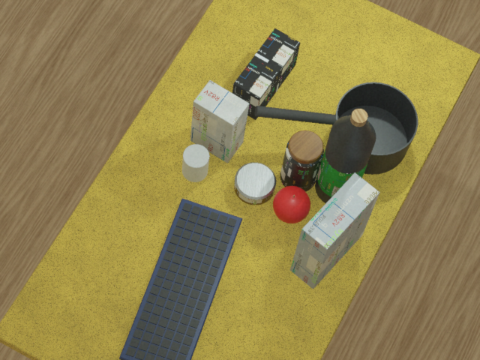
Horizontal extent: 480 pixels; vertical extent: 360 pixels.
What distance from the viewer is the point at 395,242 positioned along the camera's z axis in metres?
3.474

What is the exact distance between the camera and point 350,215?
2371 millimetres

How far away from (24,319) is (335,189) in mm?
664

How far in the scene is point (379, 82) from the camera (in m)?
2.633

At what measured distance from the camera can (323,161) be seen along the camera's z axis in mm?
2505

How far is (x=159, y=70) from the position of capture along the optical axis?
365.5cm

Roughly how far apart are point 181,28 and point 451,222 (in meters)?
0.965

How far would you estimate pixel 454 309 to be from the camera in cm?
340.1

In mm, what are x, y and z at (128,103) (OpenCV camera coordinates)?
(-316, -216, 3600)

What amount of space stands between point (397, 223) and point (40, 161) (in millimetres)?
1000

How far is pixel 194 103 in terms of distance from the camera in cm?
250.0

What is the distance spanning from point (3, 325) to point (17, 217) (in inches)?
39.60

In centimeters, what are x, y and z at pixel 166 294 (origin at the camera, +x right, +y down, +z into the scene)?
(-14.3, 22.4, 248.1)

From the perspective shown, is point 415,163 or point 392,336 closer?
point 415,163

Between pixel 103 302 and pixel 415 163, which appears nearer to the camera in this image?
pixel 103 302

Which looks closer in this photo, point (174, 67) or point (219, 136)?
point (219, 136)

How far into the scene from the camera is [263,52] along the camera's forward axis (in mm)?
2644
